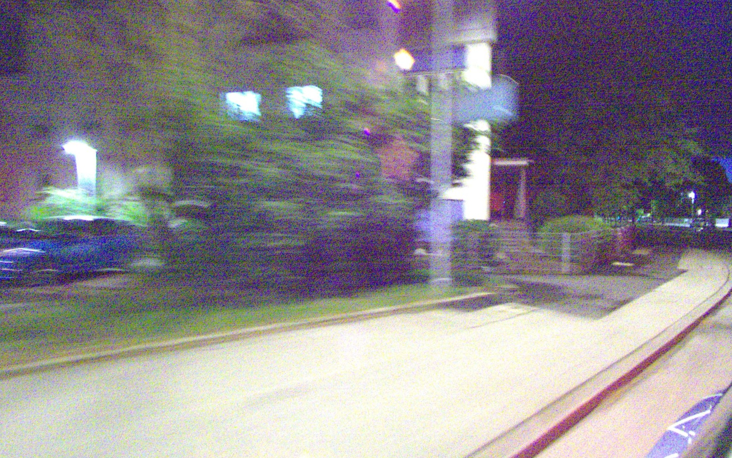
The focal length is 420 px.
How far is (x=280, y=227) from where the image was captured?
6.35 meters

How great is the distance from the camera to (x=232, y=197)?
19.6 feet

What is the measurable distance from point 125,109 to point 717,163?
86.4m

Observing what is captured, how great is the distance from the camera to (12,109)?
20.4 meters

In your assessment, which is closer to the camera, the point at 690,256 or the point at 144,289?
the point at 144,289

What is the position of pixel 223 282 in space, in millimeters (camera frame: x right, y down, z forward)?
(-2204, 784, 6391)

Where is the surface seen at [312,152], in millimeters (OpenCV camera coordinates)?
(-912, -1230, 6990)

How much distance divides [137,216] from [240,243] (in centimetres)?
265

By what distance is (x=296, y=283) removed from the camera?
24.6 feet

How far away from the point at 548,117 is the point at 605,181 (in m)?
4.17

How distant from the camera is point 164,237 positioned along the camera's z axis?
679cm

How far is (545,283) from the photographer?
30.3 ft

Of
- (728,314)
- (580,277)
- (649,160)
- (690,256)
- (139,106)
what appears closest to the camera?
(139,106)

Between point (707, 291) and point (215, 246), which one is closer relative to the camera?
point (215, 246)

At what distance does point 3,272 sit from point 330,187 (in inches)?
281

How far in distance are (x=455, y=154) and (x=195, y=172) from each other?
531 cm

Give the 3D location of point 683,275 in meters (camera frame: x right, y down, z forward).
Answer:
(8.09, 1.14, 11.25)

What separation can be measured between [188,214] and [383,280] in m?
3.97

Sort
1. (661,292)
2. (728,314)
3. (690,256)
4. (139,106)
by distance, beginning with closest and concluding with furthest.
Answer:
(139,106), (728,314), (661,292), (690,256)

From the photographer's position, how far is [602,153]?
21.2 meters

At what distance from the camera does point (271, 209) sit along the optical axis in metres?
6.07

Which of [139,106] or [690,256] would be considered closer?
[139,106]

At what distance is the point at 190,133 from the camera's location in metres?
5.70
